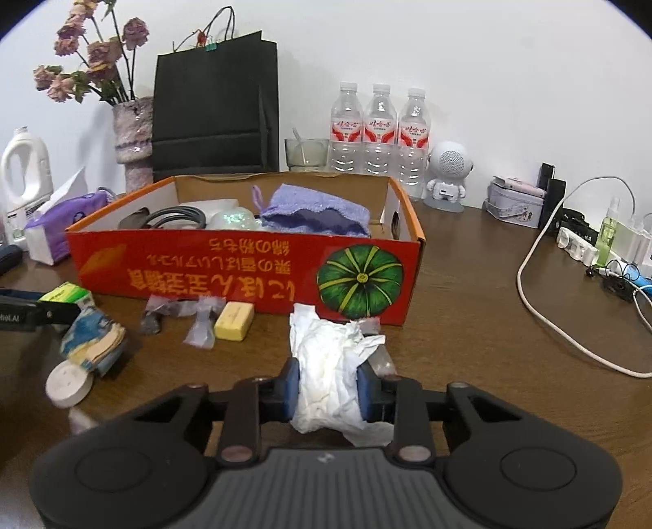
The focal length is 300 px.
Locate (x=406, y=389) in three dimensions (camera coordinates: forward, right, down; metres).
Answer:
(0.088, 0.024, 0.030)

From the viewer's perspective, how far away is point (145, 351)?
0.627ft

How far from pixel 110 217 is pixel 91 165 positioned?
704 millimetres

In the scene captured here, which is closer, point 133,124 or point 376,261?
point 376,261

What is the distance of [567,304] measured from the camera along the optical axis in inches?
10.45

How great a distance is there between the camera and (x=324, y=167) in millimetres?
567

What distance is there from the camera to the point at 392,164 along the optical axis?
1.752 feet

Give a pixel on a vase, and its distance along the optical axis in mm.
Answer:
(133, 138), 500 mm

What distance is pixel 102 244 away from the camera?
21.3cm

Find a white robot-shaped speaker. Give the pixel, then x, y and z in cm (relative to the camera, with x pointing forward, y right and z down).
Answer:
[448, 173], at (49.9, 22.3, -22.1)

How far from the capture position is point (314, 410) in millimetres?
116

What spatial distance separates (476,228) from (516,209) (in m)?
0.134

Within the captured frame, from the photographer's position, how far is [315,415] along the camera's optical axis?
116mm

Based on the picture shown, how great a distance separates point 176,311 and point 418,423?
8.52 inches

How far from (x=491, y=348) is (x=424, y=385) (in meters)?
0.074

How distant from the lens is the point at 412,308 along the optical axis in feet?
0.827

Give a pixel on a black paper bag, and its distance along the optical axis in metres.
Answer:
[214,106], 0.458 metres

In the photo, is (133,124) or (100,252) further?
(133,124)

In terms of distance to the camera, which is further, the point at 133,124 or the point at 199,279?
the point at 133,124

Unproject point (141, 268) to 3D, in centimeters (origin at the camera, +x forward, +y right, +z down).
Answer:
(22.3, -15.9, -2.1)
